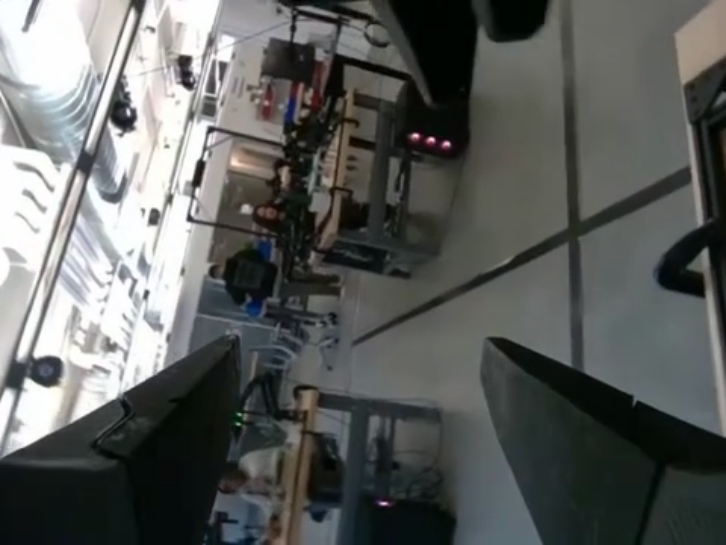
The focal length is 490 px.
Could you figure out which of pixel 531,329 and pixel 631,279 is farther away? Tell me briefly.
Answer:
Of pixel 531,329 and pixel 631,279, the one with the larger depth is pixel 531,329.
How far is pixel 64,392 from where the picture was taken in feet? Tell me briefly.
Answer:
Along the camera's viewing axis, pixel 64,392 is 10.8 feet out.
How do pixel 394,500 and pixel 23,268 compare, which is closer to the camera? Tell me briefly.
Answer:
Looking at pixel 394,500 and pixel 23,268, the camera sits closer to pixel 23,268.
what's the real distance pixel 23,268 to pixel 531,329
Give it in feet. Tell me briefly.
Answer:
distance from pixel 23,268 to pixel 531,329 is roughly 8.2 feet
